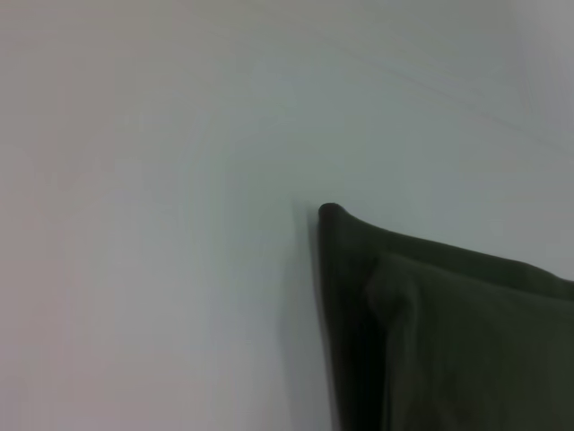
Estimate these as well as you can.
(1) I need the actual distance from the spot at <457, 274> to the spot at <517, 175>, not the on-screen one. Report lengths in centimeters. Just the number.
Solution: 13.8
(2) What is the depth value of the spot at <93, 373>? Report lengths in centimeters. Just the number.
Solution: 17.8
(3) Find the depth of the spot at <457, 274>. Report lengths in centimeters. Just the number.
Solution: 28.9
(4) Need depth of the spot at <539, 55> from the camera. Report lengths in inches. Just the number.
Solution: 21.3
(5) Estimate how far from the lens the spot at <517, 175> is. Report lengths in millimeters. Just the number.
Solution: 389
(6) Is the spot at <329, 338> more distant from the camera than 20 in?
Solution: no
